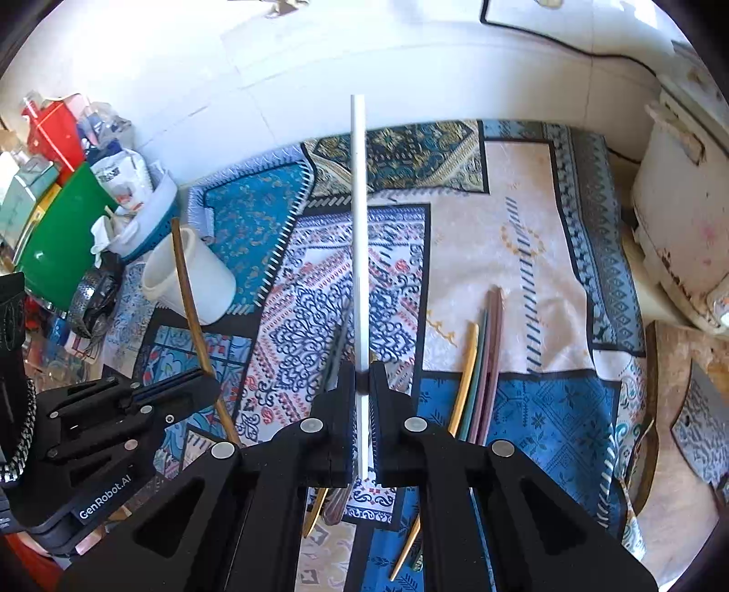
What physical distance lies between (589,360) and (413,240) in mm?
216

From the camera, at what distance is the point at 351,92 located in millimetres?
279

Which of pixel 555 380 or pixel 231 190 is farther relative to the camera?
pixel 231 190

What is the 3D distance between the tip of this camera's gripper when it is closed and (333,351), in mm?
128

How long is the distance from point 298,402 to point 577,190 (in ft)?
1.275

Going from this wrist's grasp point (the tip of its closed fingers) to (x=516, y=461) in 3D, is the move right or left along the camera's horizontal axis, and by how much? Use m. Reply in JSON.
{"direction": "right", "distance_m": 0.042}

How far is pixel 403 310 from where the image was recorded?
255 mm

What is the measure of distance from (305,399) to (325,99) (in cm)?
35.3

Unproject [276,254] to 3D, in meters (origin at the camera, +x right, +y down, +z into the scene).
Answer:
(-0.099, -0.058, 0.338)

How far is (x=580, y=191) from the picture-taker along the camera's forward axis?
0.775ft

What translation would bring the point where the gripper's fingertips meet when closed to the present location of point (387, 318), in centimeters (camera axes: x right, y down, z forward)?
(2.7, -2.1, 12.7)

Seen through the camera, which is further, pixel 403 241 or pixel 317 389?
pixel 403 241

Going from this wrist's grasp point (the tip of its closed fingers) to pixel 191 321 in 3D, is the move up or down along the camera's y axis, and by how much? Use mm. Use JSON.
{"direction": "up", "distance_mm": 25}

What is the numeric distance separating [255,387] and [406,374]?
0.487ft

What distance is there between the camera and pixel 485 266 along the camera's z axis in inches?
10.02

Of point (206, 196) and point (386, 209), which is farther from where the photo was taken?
point (206, 196)

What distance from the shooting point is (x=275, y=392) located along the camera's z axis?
0.252m

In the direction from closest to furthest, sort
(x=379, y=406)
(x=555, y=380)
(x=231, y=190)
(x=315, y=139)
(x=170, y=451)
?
(x=379, y=406) → (x=555, y=380) → (x=170, y=451) → (x=315, y=139) → (x=231, y=190)

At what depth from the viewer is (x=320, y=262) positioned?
312mm

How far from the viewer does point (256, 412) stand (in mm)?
247

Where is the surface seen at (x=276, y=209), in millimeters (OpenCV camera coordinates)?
(-116, -134, 384)

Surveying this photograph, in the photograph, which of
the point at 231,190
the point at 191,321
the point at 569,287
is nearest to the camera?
the point at 191,321

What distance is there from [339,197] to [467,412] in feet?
0.982

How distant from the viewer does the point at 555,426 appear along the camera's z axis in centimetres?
17.0

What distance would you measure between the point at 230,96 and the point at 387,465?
44.5cm

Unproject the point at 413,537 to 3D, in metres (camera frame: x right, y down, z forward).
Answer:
(0.044, 0.184, 0.158)

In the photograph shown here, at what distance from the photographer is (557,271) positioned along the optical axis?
0.226m
